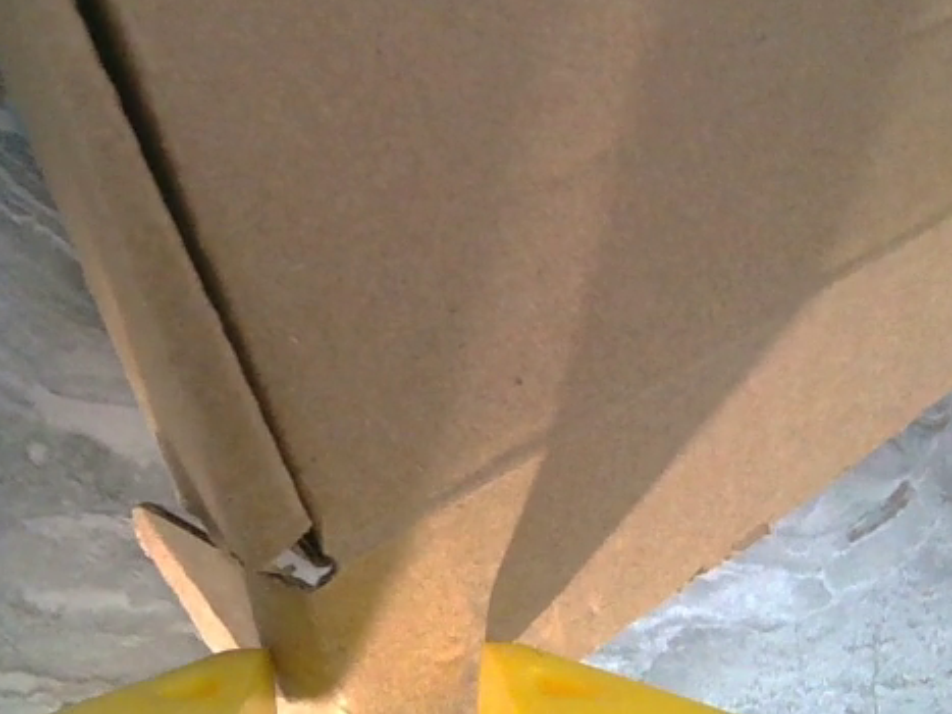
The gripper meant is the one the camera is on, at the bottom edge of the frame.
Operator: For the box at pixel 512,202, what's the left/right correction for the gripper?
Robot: 15 mm to the right
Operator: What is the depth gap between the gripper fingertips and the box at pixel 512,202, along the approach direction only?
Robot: 17 mm
